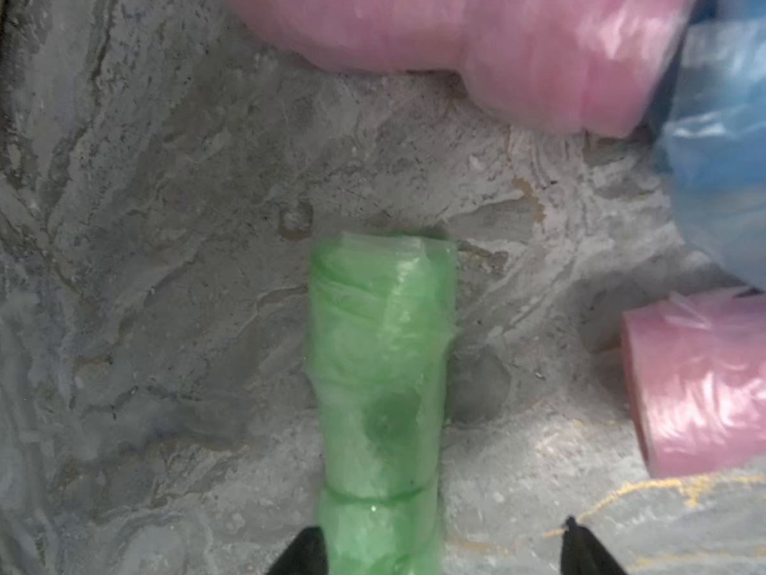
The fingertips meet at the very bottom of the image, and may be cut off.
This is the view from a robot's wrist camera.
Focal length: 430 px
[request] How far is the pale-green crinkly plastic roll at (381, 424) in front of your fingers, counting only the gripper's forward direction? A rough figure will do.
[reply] About 3 centimeters
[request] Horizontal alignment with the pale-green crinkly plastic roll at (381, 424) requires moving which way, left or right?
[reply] Left
